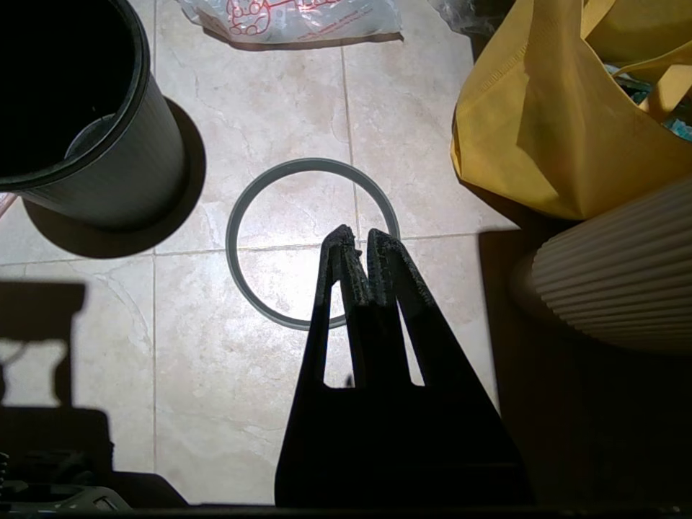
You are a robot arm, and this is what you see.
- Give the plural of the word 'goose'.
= Geese.
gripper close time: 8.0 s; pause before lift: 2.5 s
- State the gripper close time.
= The gripper close time is 8.0 s.
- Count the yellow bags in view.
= One yellow bag.
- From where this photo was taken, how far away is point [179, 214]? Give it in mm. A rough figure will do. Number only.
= 688
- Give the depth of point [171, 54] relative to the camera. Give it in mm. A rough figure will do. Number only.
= 730
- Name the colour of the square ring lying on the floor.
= The ring is round, and it's grey.
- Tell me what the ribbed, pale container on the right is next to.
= It is next to the yellow bag.
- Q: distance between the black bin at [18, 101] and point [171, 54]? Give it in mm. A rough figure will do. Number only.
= 244
